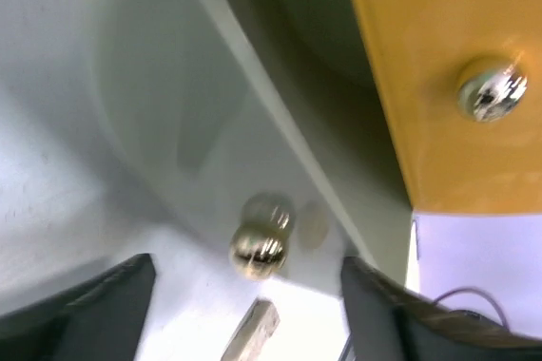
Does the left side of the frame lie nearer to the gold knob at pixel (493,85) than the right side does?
no
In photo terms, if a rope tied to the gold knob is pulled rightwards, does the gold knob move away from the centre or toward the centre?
away from the centre
